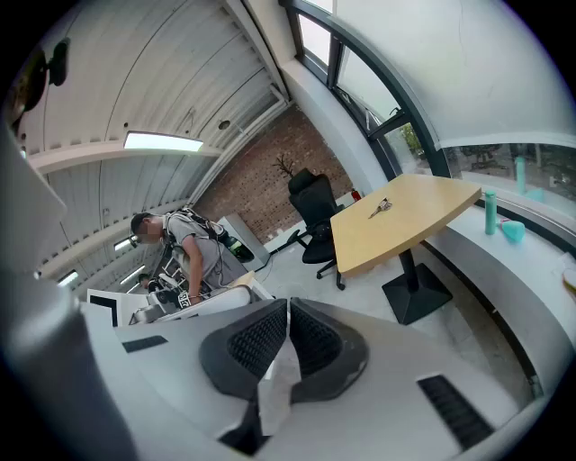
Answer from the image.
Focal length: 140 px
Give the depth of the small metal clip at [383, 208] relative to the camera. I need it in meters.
I'd estimate 0.564 m.
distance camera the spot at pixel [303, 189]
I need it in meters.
About 1.482 m from the camera.
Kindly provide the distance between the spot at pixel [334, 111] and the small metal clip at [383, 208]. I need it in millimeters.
Just about 1624 mm.
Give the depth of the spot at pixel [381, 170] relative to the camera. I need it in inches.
59.3 in.
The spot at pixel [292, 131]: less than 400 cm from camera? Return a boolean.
True
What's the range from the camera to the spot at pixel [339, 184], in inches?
It's 107.1 in away.
